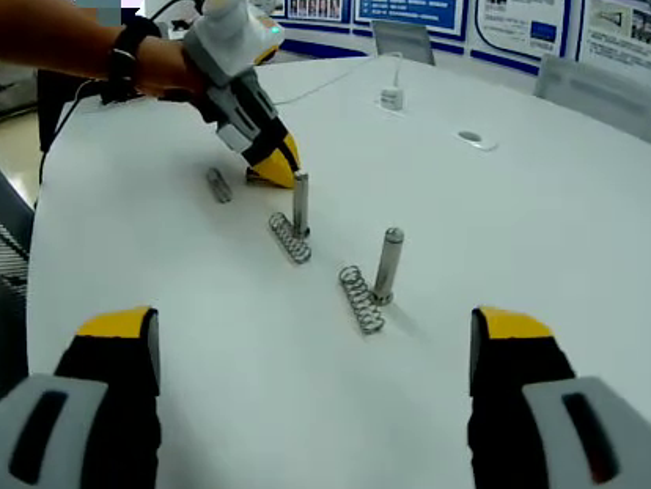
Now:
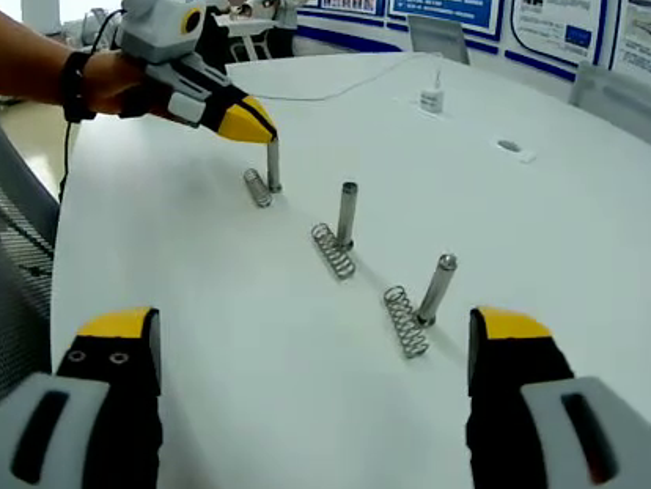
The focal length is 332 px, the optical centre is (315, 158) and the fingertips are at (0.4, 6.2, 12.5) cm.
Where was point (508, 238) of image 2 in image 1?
[468, 221]
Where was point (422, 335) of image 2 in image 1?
[378, 311]
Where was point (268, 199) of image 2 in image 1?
[230, 196]
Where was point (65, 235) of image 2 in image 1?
[40, 236]
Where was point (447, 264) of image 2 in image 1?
[394, 238]
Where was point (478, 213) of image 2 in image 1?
[437, 199]
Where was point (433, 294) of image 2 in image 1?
[384, 270]
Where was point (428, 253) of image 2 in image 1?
[380, 232]
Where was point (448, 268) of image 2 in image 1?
[396, 241]
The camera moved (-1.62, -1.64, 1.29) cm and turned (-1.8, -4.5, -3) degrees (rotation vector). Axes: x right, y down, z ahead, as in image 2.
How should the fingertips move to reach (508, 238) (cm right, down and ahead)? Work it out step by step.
In image 1: (468, 221)
Lens distortion: too large to triangulate
Depth by eye ≈ 26.9 cm
Right of the camera ≈ 18.2 cm
Down from the camera ≈ 7.6 cm
Offset = (right, down, depth) − fingertips = (18.2, 7.6, 26.9) − (0.4, 6.2, 12.5) = (17.8, 1.4, 14.4) cm
Between the fingers? no
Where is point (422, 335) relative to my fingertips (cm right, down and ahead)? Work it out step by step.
In image 1: (378, 311)
Lens distortion: too large to triangulate
Depth by eye ≈ 17.6 cm
Right of the camera ≈ 6.6 cm
Down from the camera ≈ 10.9 cm
Offset = (right, down, depth) − fingertips = (6.6, 10.9, 17.6) − (0.4, 6.2, 12.5) = (6.2, 4.7, 5.1) cm
Between the fingers? no
